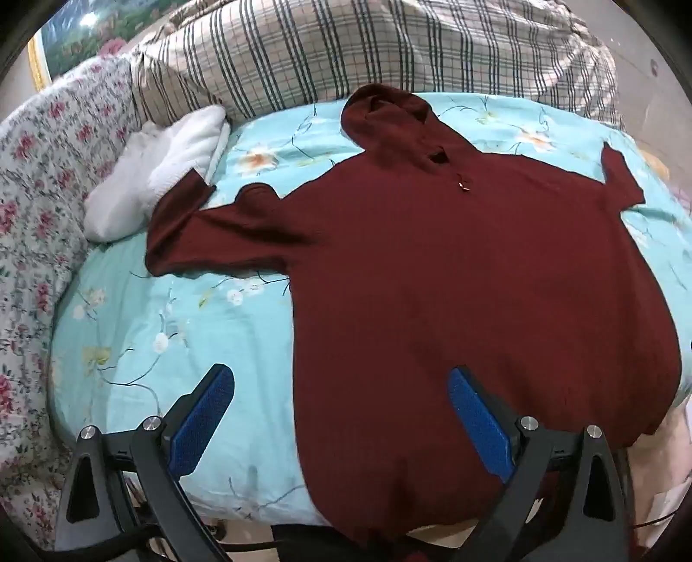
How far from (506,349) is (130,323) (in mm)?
460

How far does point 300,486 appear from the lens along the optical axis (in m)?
0.172

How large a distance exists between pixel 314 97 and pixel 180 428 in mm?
660

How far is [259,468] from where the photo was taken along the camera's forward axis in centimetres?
18.6

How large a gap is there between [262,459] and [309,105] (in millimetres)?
624

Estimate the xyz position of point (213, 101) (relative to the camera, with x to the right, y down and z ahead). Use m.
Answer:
(-0.326, -0.486, 0.501)

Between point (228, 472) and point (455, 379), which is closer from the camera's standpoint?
point (455, 379)

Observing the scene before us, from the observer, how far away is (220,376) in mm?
98

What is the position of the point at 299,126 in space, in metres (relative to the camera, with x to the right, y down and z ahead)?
(-0.078, -0.313, 0.436)

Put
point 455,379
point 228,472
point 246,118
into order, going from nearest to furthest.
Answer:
point 455,379, point 228,472, point 246,118

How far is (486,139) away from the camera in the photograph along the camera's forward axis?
1.208 feet

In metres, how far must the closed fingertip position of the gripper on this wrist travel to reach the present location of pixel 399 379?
0.087

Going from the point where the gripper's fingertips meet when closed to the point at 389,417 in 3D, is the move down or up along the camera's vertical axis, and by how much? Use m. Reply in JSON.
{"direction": "down", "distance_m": 0.059}

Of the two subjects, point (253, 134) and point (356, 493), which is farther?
point (253, 134)

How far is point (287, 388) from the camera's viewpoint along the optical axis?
0.221 meters

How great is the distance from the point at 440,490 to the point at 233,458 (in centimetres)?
17.6

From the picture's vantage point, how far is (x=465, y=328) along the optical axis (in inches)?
8.05

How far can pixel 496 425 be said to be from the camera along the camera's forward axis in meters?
0.066

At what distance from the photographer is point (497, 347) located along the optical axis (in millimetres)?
187

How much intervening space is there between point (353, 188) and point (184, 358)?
0.938 feet

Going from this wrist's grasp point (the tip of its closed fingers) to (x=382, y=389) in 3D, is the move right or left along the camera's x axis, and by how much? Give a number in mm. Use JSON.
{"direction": "right", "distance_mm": 33}

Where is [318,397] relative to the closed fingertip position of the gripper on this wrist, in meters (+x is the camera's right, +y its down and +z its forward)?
(-0.017, 0.050, 0.071)

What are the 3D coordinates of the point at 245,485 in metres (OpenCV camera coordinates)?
(-0.084, 0.172, 0.179)

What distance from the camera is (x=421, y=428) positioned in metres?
0.172

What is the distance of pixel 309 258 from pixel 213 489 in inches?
10.21

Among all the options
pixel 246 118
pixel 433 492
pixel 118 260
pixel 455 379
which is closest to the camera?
pixel 455 379

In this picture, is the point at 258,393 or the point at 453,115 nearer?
the point at 258,393
